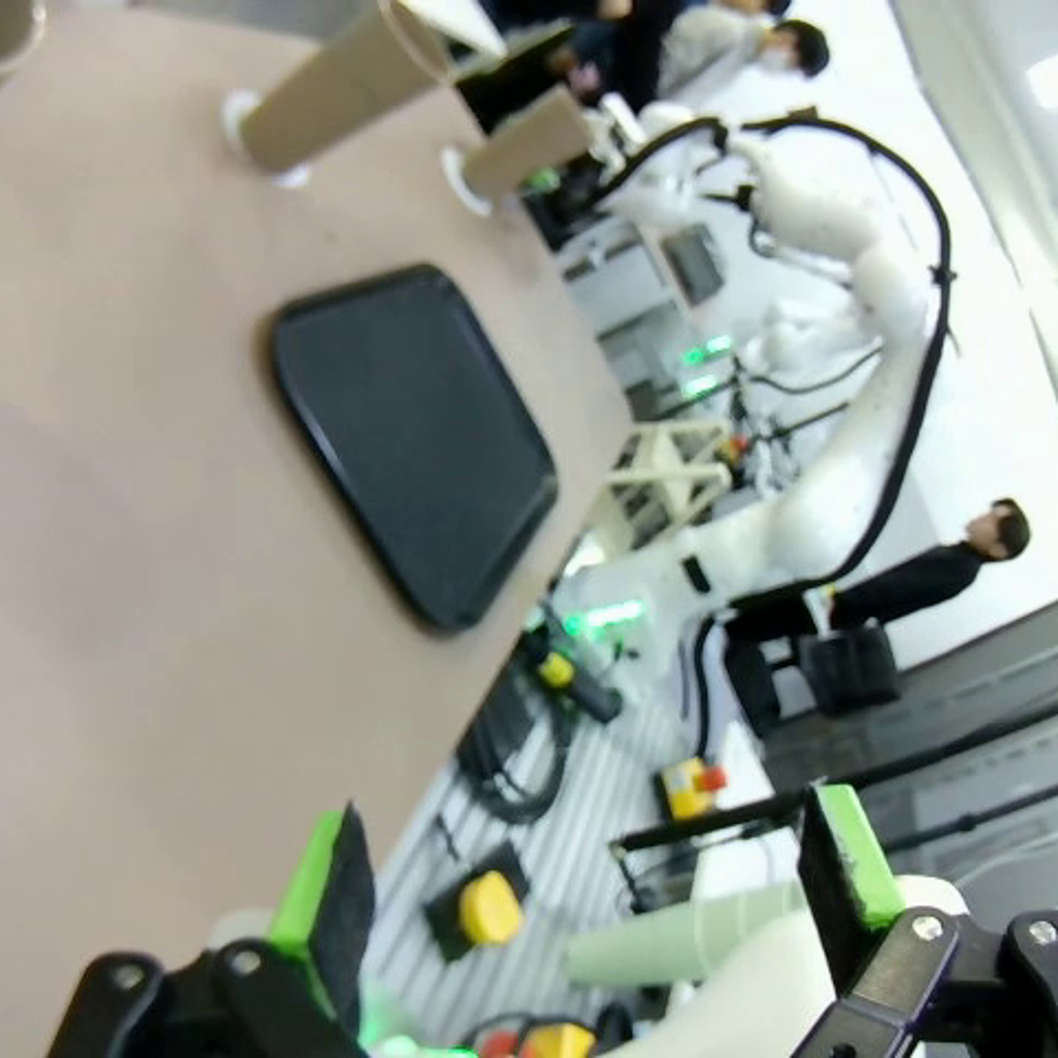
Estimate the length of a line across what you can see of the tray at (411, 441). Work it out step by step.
Actual size ≈ 26.9 cm
Opposite edges: (338, 287), (507, 579)
Size in the image = √((507 - 338)² + (579 - 287)²) = 337 px
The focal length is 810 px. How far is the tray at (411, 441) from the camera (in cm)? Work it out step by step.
Depth = focal length · actual size / size in the image = 810 · 26.9 / 337 = 64.7 cm
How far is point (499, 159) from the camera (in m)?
0.93
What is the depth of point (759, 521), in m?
1.04
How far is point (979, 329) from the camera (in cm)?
340.3
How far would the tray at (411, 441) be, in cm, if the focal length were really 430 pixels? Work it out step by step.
Depth = focal length · actual size / size in the image = 430 · 26.9 / 337 = 34.3 cm
